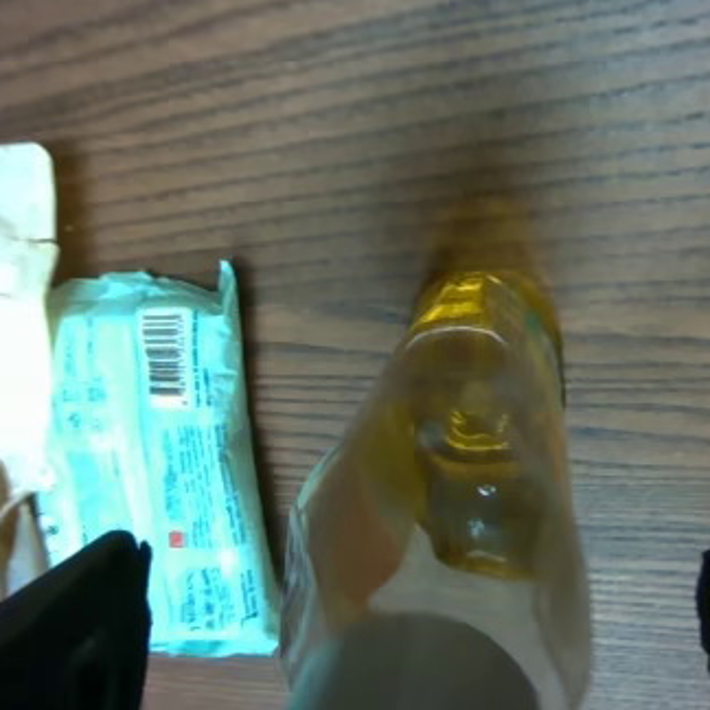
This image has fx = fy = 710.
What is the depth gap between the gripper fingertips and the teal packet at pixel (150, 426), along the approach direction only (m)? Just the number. 0.105
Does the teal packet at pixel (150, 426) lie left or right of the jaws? left
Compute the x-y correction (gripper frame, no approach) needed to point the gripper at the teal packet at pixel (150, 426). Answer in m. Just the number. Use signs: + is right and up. (-0.088, -0.047)
